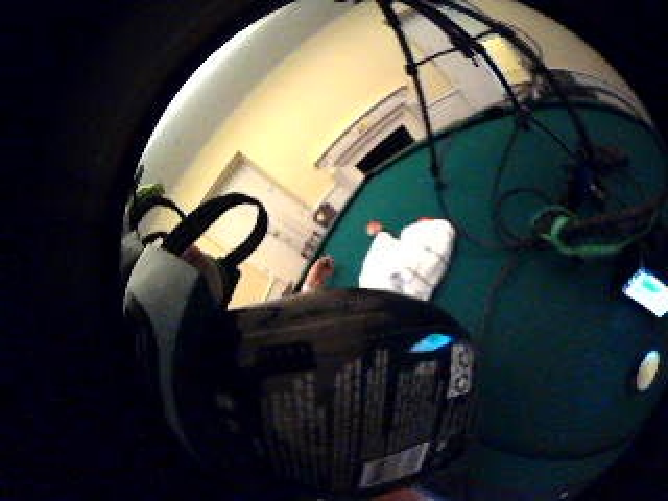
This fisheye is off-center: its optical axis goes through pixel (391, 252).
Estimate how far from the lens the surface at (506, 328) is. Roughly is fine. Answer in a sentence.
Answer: From where the picture was taken, the surface at (506, 328) is about 196 mm away.
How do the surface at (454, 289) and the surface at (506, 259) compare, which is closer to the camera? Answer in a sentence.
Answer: Between the surface at (506, 259) and the surface at (454, 289), the nearer to the camera turns out to be the surface at (506, 259).
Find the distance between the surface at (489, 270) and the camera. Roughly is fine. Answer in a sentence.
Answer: The distance from the camera to the surface at (489, 270) comes out to 266 mm.
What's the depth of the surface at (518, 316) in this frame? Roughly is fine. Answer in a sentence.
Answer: The camera is separated from the surface at (518, 316) by 192 mm.
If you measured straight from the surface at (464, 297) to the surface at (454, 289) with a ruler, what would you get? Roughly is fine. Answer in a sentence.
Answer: The distance of the surface at (464, 297) from the surface at (454, 289) is about 29 mm.
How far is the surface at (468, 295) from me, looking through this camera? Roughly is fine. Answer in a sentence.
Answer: The distance from the camera to the surface at (468, 295) comes out to 271 mm.
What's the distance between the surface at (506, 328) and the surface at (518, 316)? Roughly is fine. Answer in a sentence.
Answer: The actual distance between the surface at (506, 328) and the surface at (518, 316) is close to 26 mm.
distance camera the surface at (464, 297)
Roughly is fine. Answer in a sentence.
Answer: The distance between the lens and the surface at (464, 297) is 275 mm.
